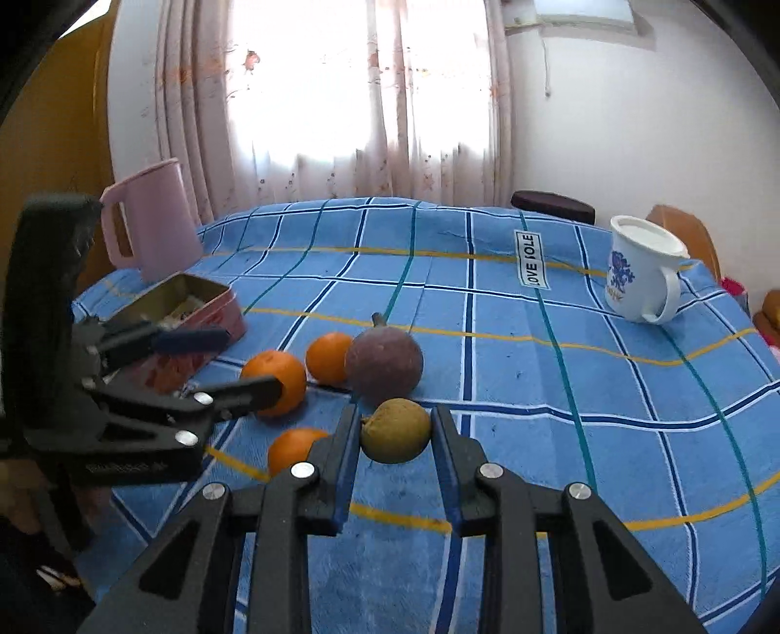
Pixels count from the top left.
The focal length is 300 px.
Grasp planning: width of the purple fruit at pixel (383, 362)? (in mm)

46

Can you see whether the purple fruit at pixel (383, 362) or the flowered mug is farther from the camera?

flowered mug

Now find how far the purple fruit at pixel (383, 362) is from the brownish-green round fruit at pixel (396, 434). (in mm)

66

